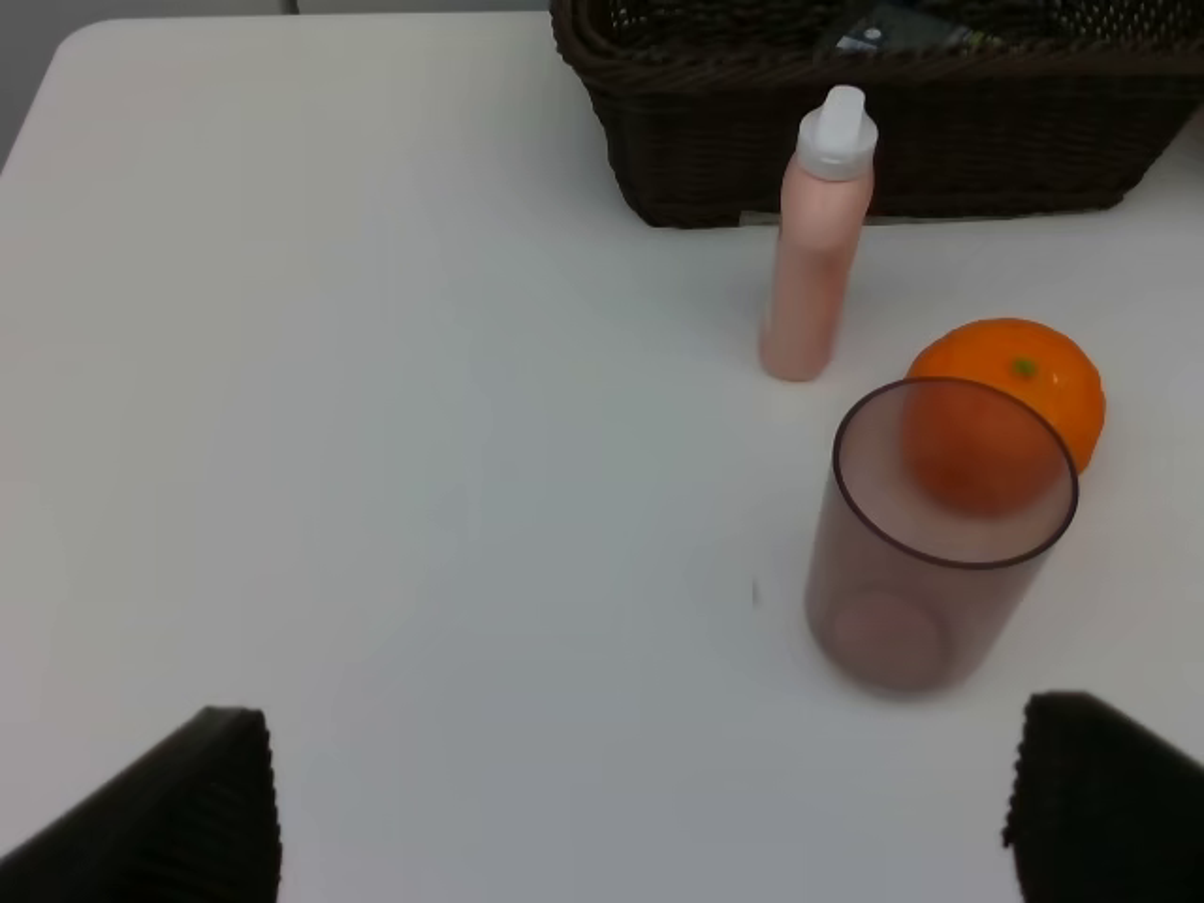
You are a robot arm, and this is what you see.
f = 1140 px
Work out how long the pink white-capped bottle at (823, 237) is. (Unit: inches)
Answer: 4.9 in
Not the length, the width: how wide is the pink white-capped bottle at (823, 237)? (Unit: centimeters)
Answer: 3.0 cm
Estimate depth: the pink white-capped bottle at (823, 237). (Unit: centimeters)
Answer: 42.6 cm
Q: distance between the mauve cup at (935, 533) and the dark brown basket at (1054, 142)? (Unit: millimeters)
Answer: 213 mm
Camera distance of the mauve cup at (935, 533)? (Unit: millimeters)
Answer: 386 mm
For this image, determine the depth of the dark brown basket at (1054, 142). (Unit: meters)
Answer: 0.498 m
